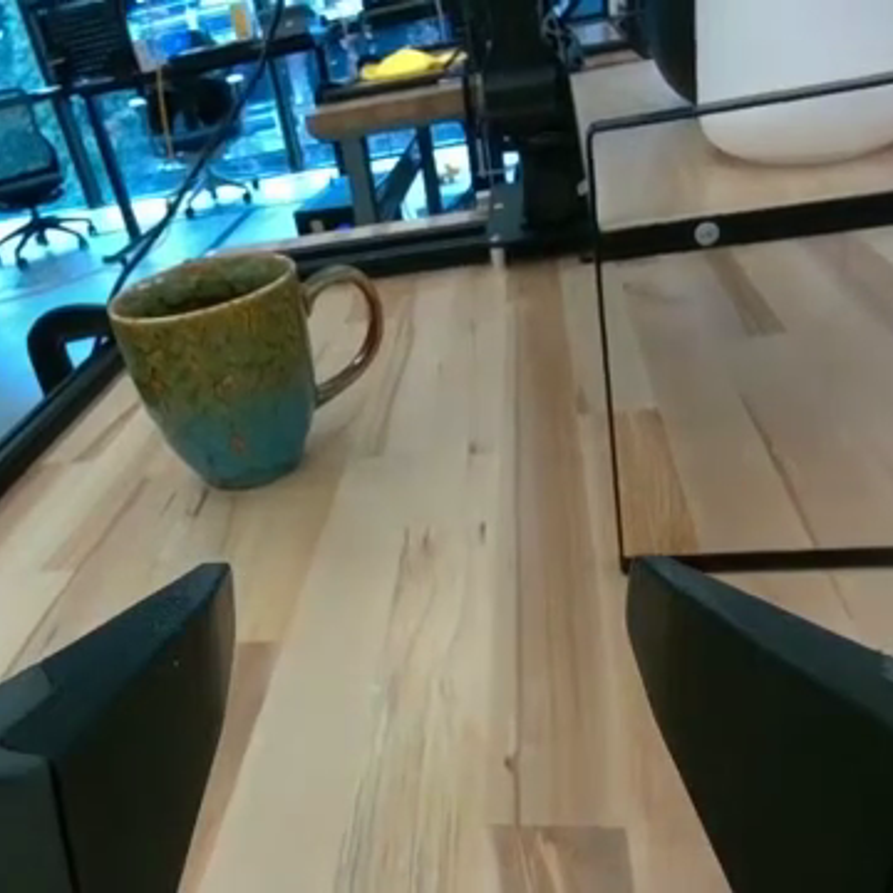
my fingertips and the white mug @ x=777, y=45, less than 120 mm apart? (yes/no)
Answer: no
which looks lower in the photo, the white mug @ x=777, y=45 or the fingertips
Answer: the fingertips
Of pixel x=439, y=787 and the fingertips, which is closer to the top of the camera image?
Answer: the fingertips
